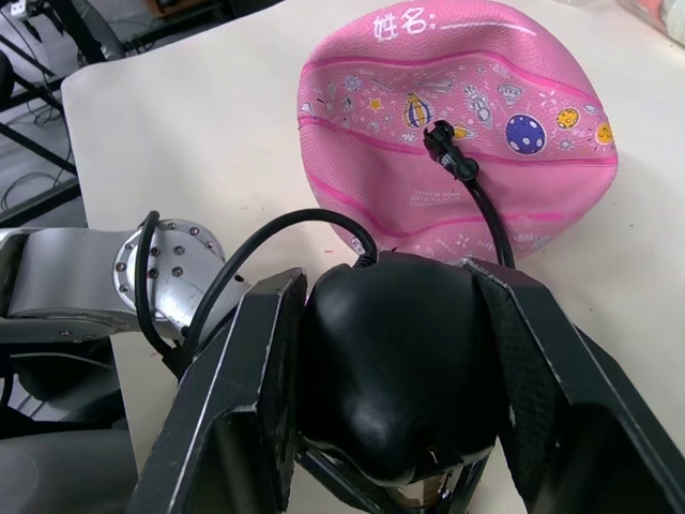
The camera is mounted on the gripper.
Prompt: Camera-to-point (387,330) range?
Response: ~7.6 centimetres

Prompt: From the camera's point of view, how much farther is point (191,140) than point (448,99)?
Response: ~19.9 centimetres

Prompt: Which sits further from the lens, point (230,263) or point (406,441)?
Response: Point (230,263)

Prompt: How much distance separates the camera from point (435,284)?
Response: ~8.3 centimetres

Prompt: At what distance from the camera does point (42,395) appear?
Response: ~92.4 centimetres

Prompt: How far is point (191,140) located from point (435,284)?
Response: ~42.6 centimetres

